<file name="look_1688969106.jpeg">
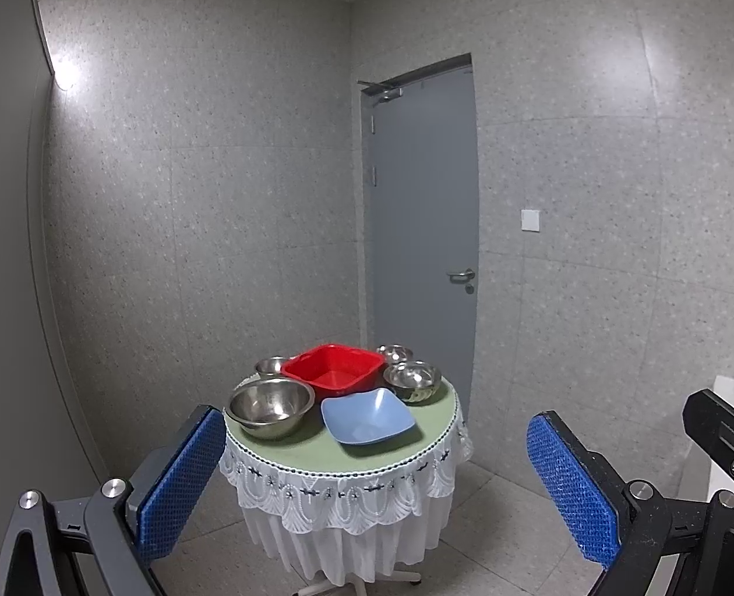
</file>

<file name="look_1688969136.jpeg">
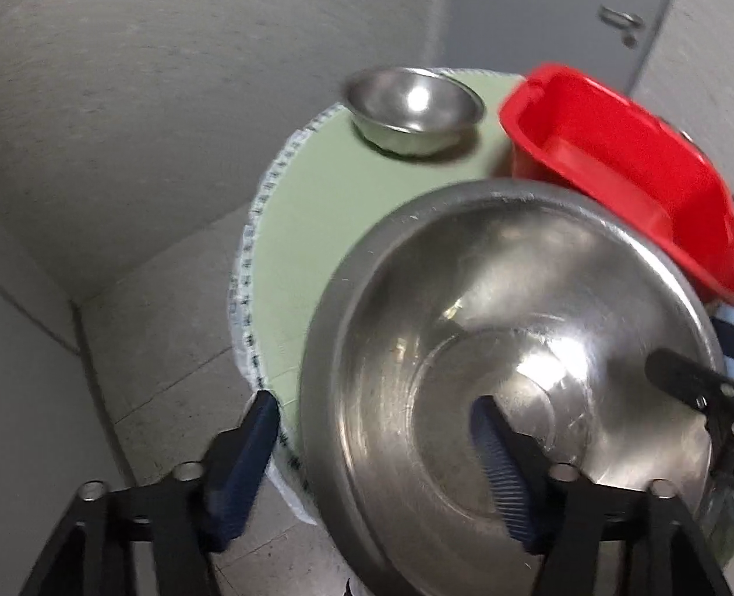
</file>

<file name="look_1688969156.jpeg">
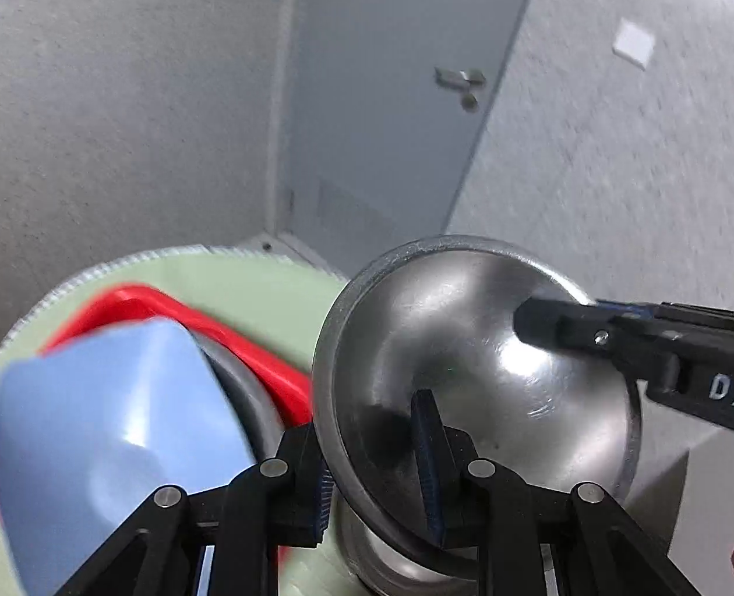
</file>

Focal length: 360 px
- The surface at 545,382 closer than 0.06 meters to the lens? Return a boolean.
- False
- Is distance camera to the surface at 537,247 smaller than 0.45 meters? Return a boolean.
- False
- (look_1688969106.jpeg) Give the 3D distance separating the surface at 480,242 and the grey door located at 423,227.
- 0.41 meters.
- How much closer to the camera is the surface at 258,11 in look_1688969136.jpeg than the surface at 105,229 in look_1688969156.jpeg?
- 0.31 meters.
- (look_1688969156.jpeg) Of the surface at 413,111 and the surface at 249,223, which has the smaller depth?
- The surface at 413,111.
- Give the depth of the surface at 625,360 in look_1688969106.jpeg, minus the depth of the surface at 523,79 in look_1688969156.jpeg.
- 0.58 meters.
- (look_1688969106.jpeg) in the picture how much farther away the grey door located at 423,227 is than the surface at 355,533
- 1.39 meters.
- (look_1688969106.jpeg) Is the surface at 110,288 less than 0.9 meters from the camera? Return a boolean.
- False
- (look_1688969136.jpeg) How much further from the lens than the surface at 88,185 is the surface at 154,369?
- 0.39 meters.
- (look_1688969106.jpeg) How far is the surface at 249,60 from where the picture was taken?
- 1.60 meters.
